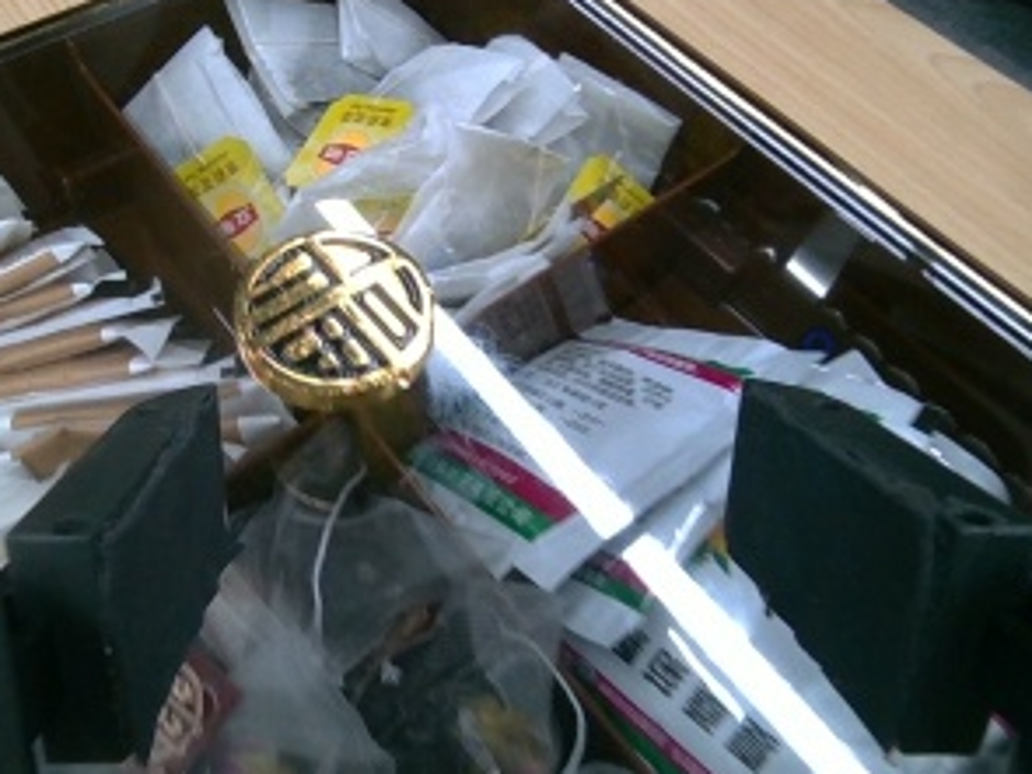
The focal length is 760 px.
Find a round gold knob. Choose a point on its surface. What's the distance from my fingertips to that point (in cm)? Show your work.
Where the fingertips would meet: at (471, 419), depth ≈ 11.2 cm
Round gold knob: at (337, 320), depth ≈ 12.1 cm
Forward = object depth − fingertip depth = 12.1 − 11.2 = 0.9 cm
Right of the fingertips ≈ -2.1 cm
Down from the fingertips ≈ -1.5 cm
Straight-line distance = √(forward² + right² + down²) = √(0.9² + (-2.1)² + (-1.5)²) = 2.7 cm
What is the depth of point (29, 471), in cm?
14.0
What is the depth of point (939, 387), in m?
0.181
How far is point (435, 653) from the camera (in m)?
0.126
